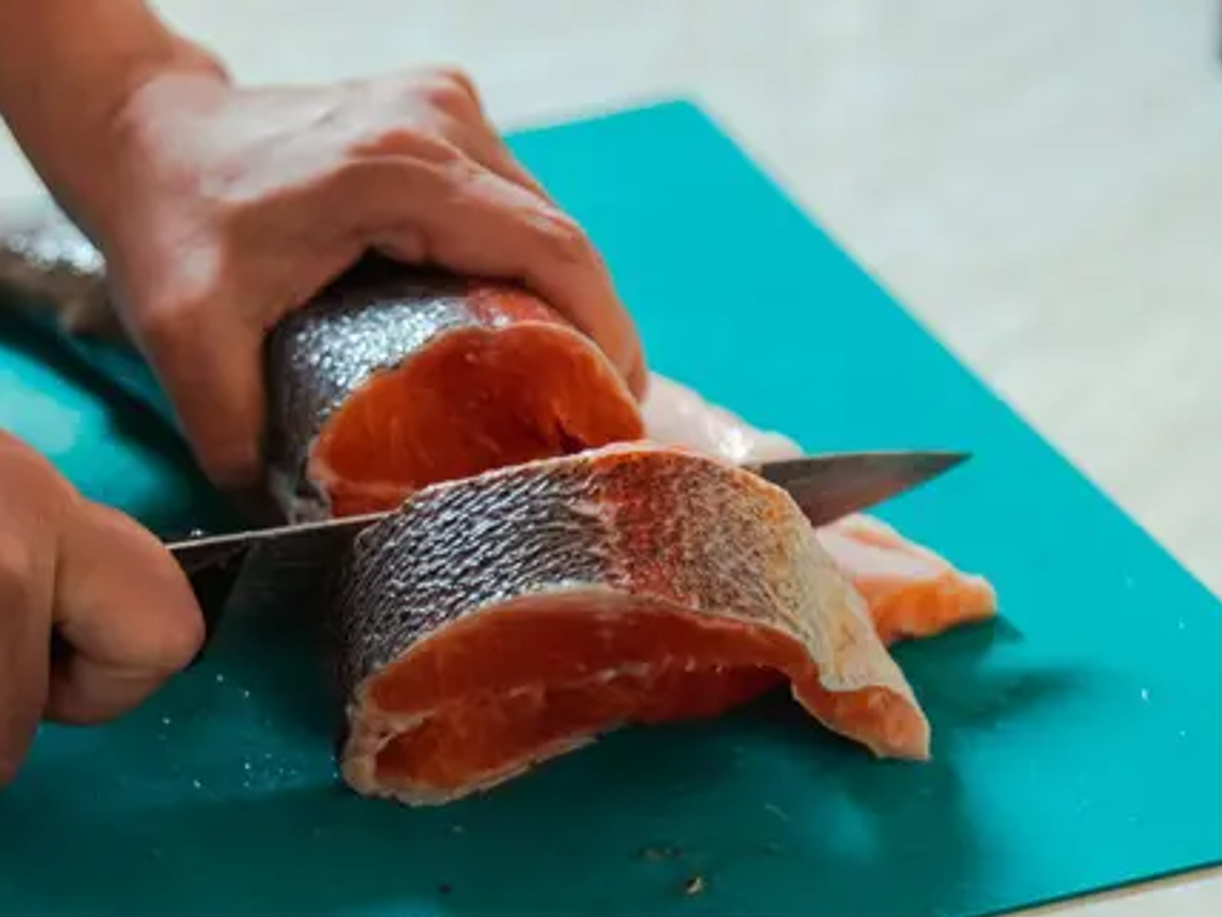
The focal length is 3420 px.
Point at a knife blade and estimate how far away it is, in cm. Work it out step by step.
Position in the image: (792, 475)
Edges: (175, 555), (963, 458)
Span in the image = √((963 - 175)² + (555 - 458)²) = 794 px
Actual span ≈ 18.5 cm
Depth = focal length · actual span / span in the image = 3420 · 18.5 / 794 = 79.7 cm
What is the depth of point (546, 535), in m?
0.718
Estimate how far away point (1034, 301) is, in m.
0.944
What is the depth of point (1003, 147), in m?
1.027
